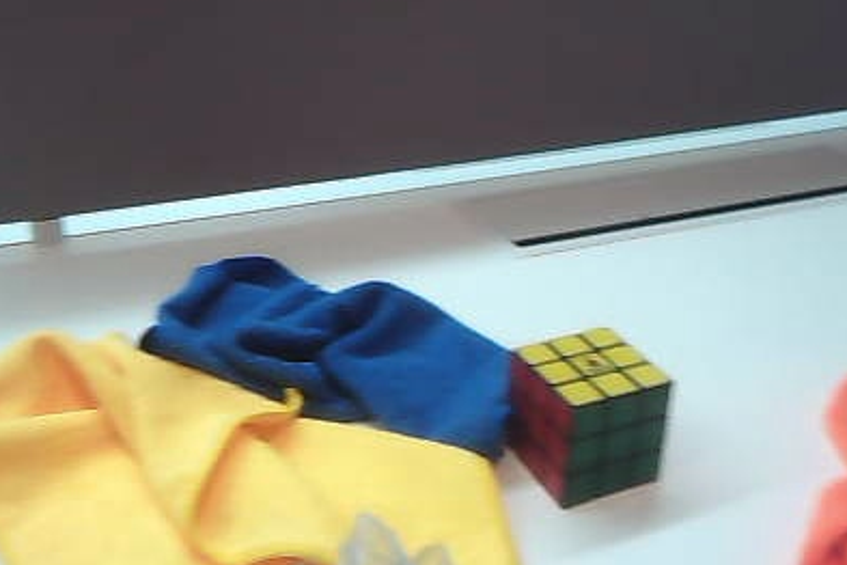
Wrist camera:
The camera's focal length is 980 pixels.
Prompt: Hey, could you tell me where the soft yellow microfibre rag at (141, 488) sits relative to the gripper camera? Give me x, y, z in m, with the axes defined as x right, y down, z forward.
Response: -0.133, 0.115, 0.460

